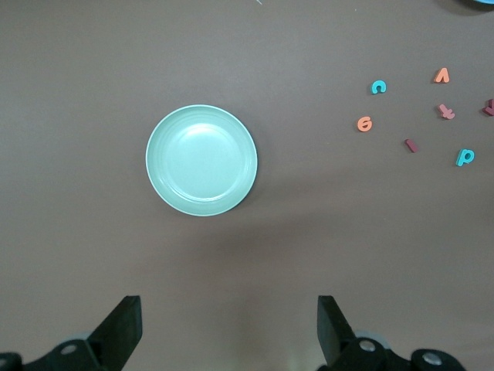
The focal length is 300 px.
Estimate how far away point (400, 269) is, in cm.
59.5
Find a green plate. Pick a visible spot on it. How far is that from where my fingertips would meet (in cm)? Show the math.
Where the fingertips would meet: pixel (230, 302), depth ≈ 16.4 cm
Green plate: pixel (201, 156), depth ≈ 54.4 cm
Ahead = object depth − fingertip depth = 54.4 − 16.4 = 38.0 cm
Right of the fingertips ≈ -7.6 cm
Down from the fingertips ≈ -12.1 cm
Total distance = √(ahead² + right² + down²) = √(38.0² + (-7.6)² + (-12.1)²) = 40.6 cm
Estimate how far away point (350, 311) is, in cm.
61.4
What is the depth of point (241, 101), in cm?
53.0
